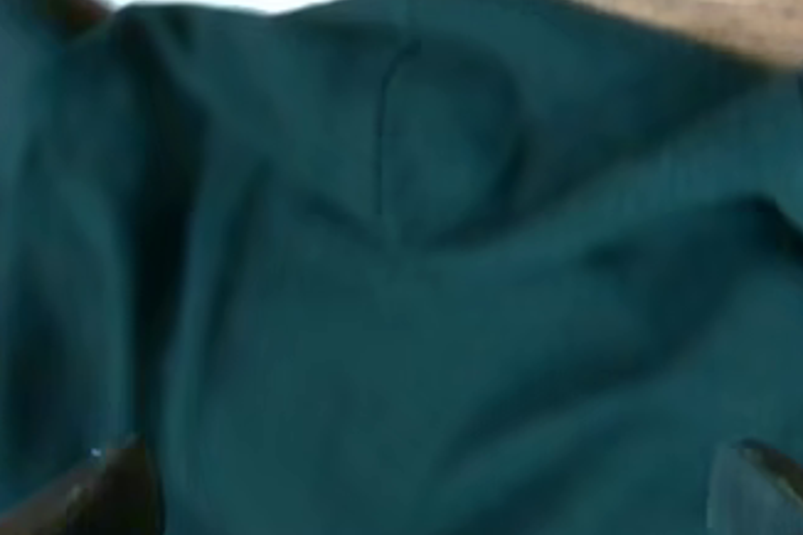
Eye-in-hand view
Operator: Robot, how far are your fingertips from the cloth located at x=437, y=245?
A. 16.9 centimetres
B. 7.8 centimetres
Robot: A. 16.9 centimetres
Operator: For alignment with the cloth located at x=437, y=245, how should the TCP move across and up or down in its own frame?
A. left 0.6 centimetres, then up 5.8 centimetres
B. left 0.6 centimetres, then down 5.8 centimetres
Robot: B. left 0.6 centimetres, then down 5.8 centimetres
